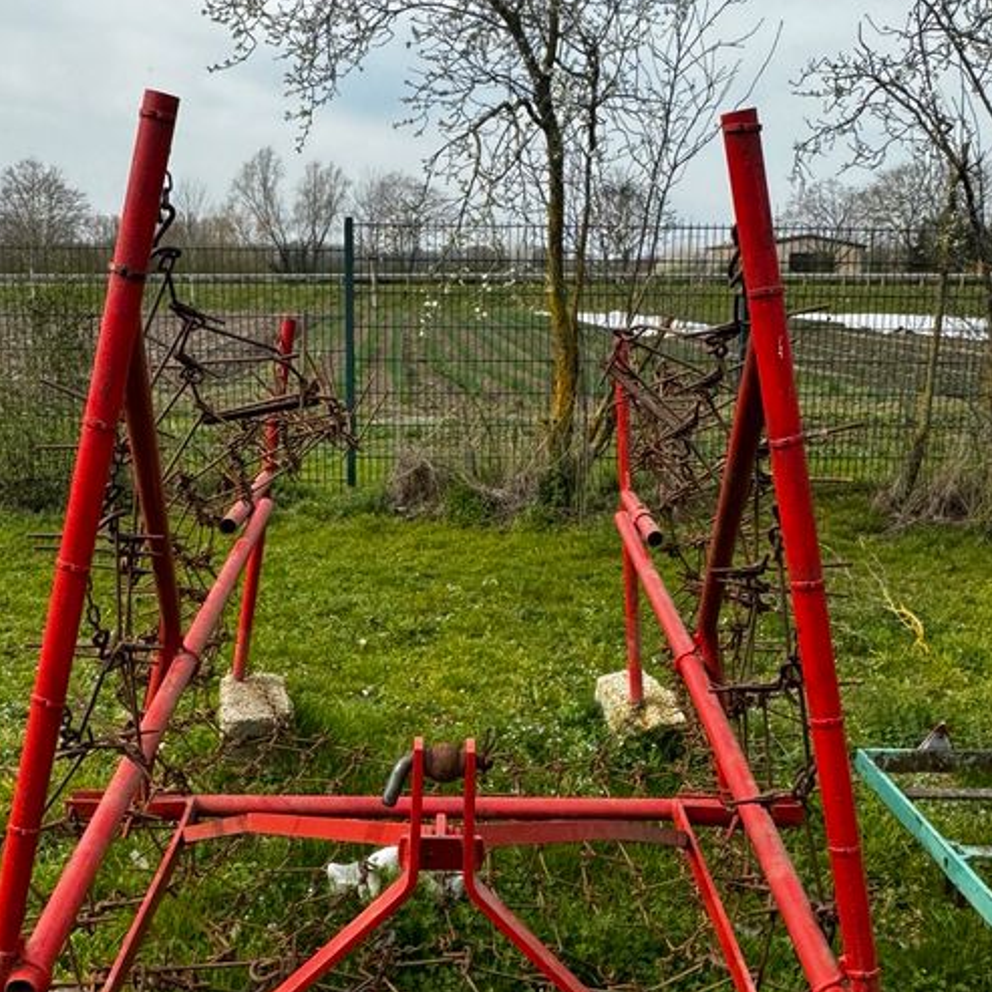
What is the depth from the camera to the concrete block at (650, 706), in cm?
464.1
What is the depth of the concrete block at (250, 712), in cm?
445.7
